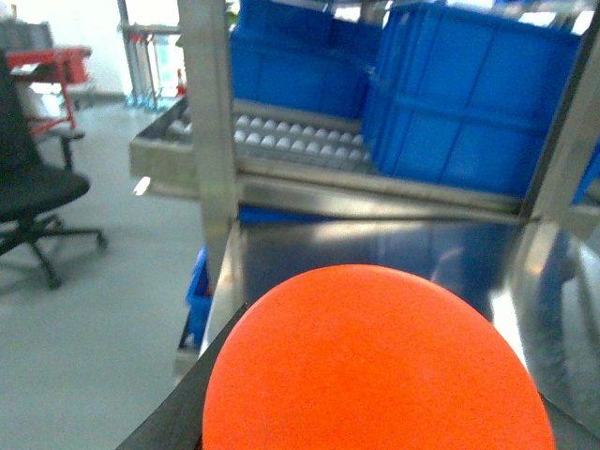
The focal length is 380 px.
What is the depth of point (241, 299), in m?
0.509
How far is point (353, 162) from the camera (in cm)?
87.8
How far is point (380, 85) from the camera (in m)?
0.829
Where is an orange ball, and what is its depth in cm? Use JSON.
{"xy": [375, 367], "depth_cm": 6.2}
